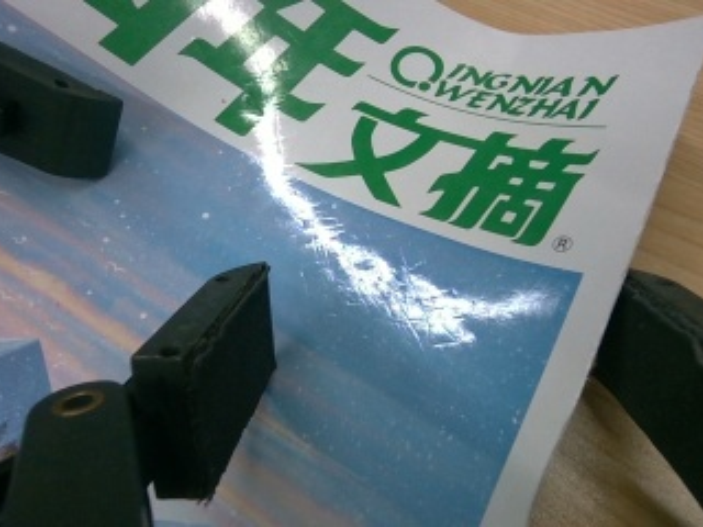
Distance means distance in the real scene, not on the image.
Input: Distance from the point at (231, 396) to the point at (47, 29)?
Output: approximately 164 mm
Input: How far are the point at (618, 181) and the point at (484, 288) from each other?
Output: approximately 42 mm
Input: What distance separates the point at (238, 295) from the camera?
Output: approximately 84 mm
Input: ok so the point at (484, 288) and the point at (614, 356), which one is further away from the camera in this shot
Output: the point at (484, 288)
